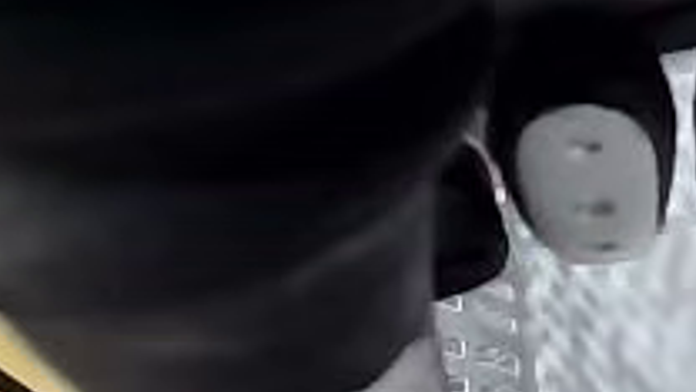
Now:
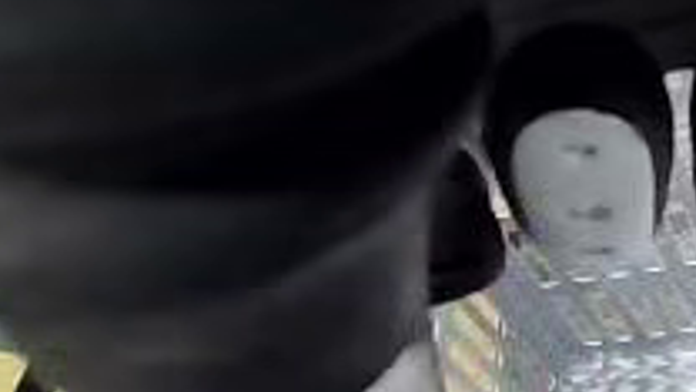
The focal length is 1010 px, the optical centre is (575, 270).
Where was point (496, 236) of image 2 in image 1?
on the gripper
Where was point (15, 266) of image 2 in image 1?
on the gripper
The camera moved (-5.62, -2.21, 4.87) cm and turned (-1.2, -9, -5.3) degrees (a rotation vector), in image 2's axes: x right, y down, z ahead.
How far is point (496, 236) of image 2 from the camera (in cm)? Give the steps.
In image 1: it moves with the camera, so can't triangulate
Depth ≈ 11.2 cm
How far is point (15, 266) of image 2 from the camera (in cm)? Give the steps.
In image 1: it moves with the camera, so can't triangulate
Depth ≈ 6.1 cm
